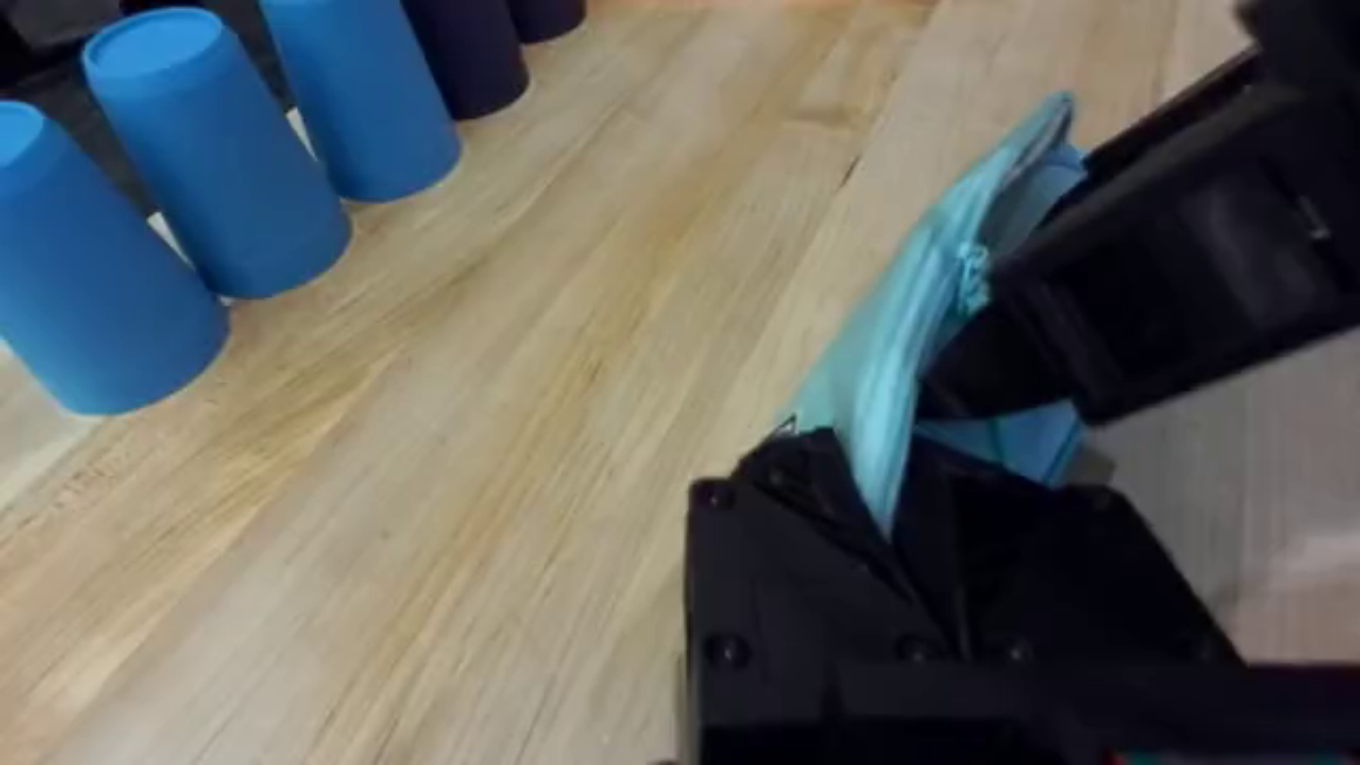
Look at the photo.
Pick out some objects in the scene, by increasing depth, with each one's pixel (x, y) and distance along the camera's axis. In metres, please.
- blue plastic cup: [94, 304]; 0.289 m
- blue plastic cup: [236, 190]; 0.322 m
- blue plastic cup: [372, 111]; 0.367 m
- dark purple cup: [472, 47]; 0.414 m

